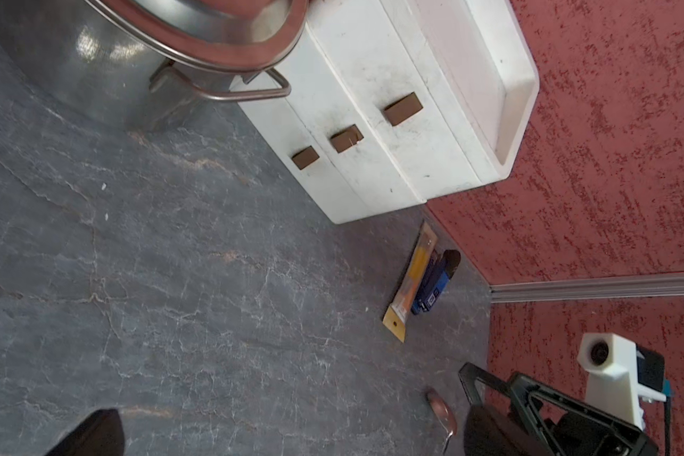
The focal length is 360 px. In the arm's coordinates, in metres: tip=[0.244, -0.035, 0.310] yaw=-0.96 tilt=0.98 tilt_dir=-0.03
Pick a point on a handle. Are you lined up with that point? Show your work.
Handle: at (167, 73)
Spot straight below the gripper: (63, 355)
Error right in the image ~ 0.017 m
Error up in the image ~ 0.197 m
Image right, in the arm's axes = (cos(yaw), sin(yaw)) = (cos(-0.96), sin(-0.96)) = (0.574, -0.819)
Image up, in the arm's axes = (-sin(yaw), cos(yaw)) = (0.819, 0.574)
Move = error right * image right + error up * image up = 0.017 * (0.574, -0.819) + 0.197 * (0.819, 0.574) = (0.171, 0.099) m
New position = tip + move = (0.244, -0.035) + (0.171, 0.099) = (0.415, 0.064) m
Length of the move = sqrt(0.171**2 + 0.099**2) = 0.198 m
Lined up (within 0.02 m)? 0.198 >= 0.02, so no
